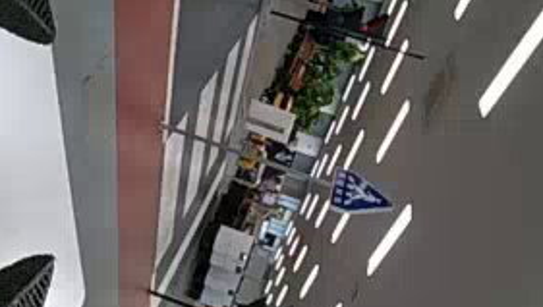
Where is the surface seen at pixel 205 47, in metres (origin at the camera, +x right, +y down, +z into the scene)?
(-0.683, -1.094, 4.242)

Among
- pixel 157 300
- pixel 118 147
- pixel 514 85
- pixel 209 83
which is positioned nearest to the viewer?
pixel 118 147

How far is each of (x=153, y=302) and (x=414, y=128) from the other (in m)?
4.568

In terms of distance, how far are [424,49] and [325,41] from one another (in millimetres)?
5731

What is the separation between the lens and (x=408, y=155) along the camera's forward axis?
6110 mm

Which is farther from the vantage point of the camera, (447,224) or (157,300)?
(157,300)

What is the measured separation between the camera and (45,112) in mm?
479

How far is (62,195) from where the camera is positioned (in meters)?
0.592

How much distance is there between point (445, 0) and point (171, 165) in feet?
17.322

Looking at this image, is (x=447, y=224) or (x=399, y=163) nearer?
(x=447, y=224)

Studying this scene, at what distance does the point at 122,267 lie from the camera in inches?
152.66

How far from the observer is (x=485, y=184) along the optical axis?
3791mm

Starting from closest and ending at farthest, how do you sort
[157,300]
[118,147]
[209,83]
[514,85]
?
[118,147] → [514,85] → [209,83] → [157,300]

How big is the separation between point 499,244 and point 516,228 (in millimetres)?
212

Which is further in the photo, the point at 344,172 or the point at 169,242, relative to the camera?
the point at 169,242

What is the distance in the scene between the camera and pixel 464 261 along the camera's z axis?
373.6cm

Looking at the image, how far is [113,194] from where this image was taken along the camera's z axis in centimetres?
300.9

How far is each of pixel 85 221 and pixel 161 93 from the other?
3.932 ft

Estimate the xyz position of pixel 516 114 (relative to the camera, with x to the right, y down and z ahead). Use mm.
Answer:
(1970, -316, 3635)

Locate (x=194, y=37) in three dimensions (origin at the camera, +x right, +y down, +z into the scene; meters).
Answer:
(-0.709, -1.056, 3.739)

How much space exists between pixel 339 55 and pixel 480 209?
9.626 meters

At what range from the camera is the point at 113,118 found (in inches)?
101.27

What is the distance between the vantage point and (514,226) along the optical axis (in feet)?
10.528
